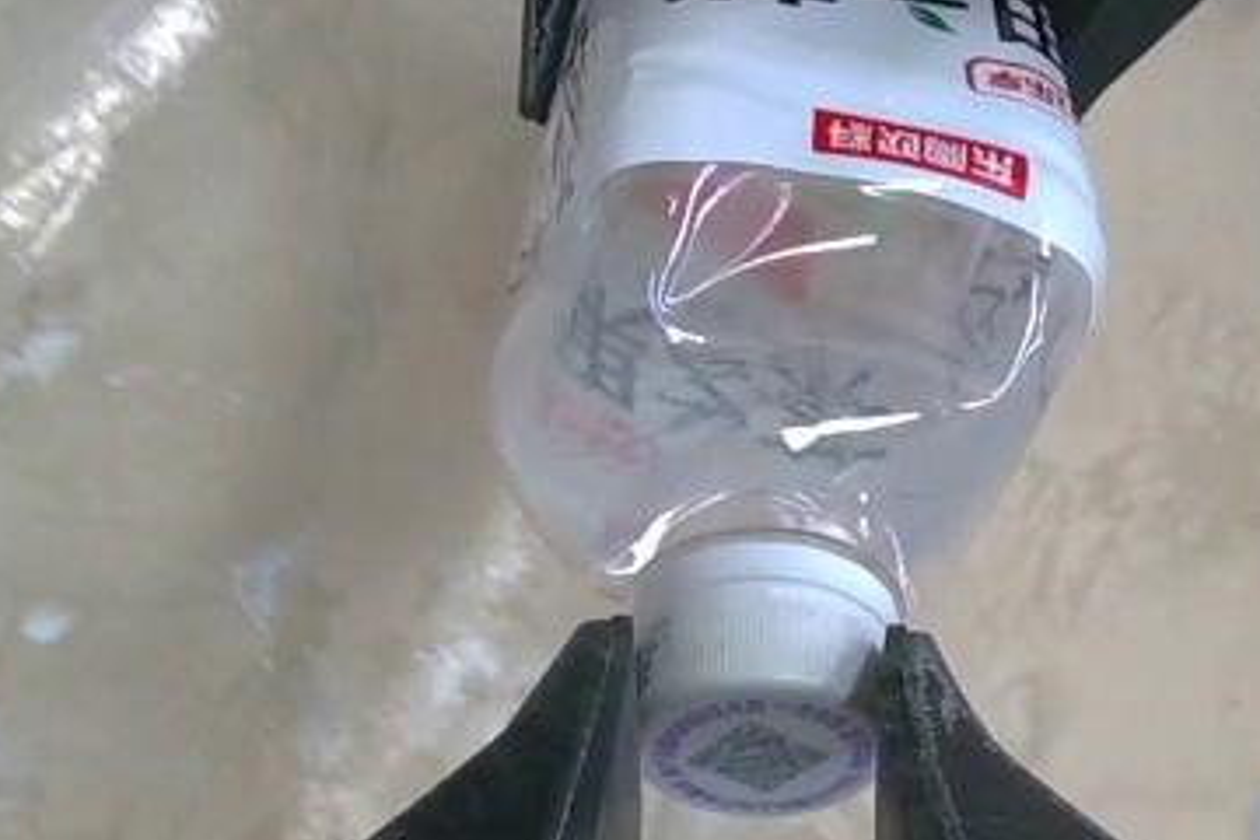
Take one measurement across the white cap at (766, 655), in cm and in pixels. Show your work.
Physical size ~ 3.0 cm
Opposite edges: (766, 537), (766, 813)
Size in the image = 813 - 537 = 276 px
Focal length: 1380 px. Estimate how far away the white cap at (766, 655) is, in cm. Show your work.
Depth = focal length * physical size / size in the image = 1380 * 3.0 / 276 = 15.0 cm
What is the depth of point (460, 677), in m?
0.337
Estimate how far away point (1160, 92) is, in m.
0.470
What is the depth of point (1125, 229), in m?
0.454
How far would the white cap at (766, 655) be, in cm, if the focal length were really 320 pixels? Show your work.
Depth = focal length * physical size / size in the image = 320 * 3.0 / 276 = 3.5 cm
